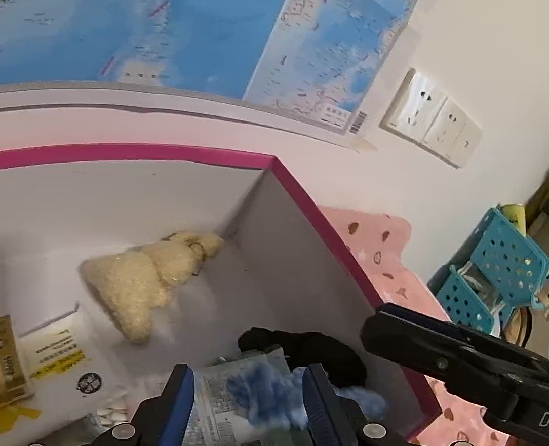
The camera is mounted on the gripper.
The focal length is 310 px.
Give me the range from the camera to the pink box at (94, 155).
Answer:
Looks like 7.6 inches.
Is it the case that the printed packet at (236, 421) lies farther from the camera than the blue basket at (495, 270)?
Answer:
no
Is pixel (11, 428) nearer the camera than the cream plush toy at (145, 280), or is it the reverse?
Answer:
Pixel (11, 428).
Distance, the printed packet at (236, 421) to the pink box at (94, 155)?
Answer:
About 7.8 inches.
